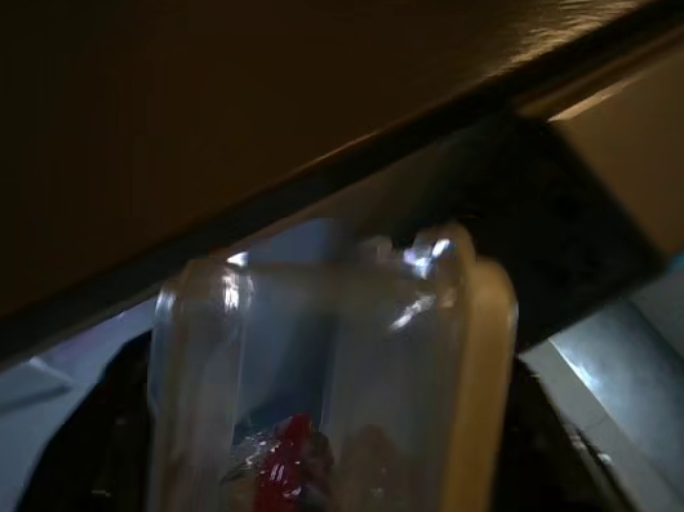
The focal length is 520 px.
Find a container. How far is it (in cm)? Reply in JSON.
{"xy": [275, 470], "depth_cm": 8.2}
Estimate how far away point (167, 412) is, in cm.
7.9
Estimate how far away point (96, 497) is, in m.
0.068
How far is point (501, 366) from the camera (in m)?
0.068
